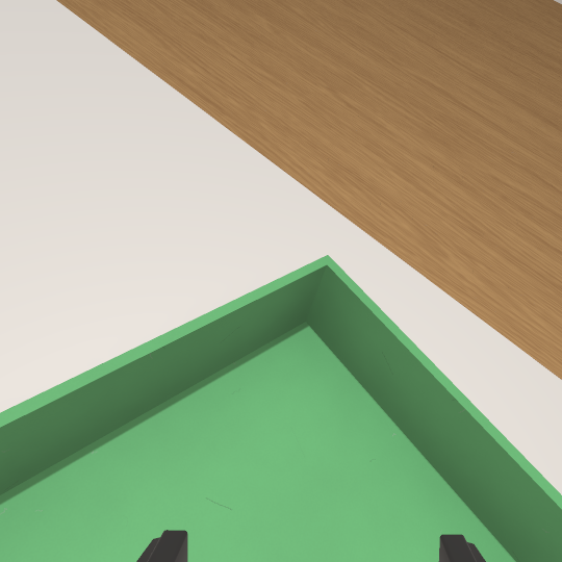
1. How far must the jaws travel forward to reach the level of point (432, 338)? (Unit: inches)
Estimated 6.9 inches.
2. left/right distance from the fingertips to point (432, 338)
(Unit: inches)
Roughly 2.7 inches to the right.
3. Find the offset of point (44, 433) from the fingertip point, expressed in the gripper frame. (Unit: inches)
It's 3.9 inches to the left, 0.2 inches up and 2.3 inches forward.
4. By how much, and which way, is point (41, 263) off to the side of the gripper? (Unit: inches)
That's 5.8 inches to the left.
5. How far is point (41, 263) beyond where the jaws currently end, along the gripper axis? (Unit: inches)
5.8 inches from the fingertips.
